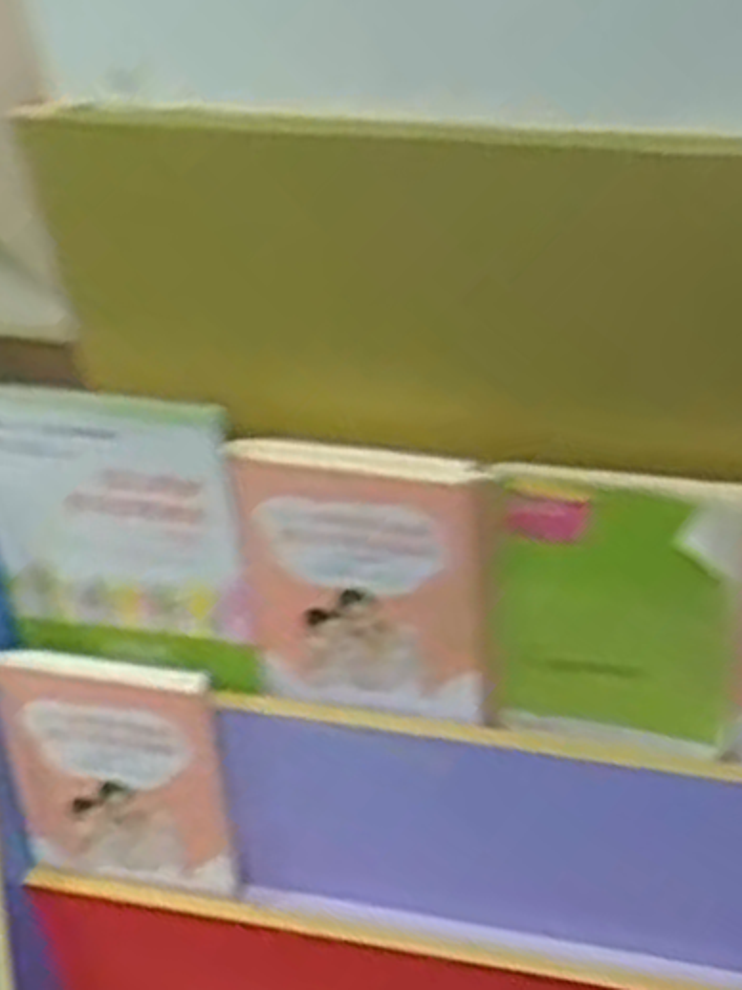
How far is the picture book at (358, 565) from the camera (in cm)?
107.6
